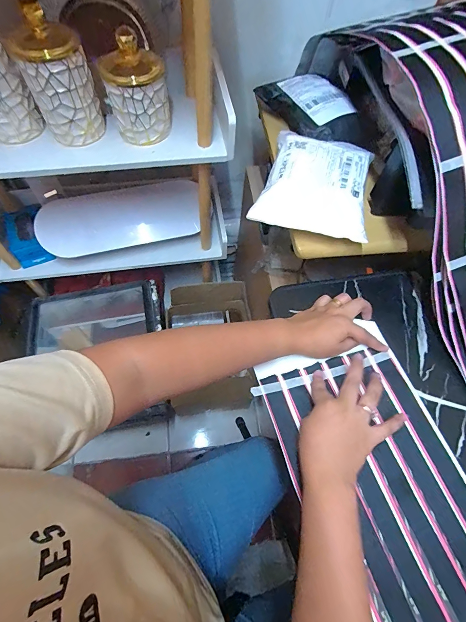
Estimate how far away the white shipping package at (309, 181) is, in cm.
49.8
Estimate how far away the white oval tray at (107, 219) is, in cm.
79.6
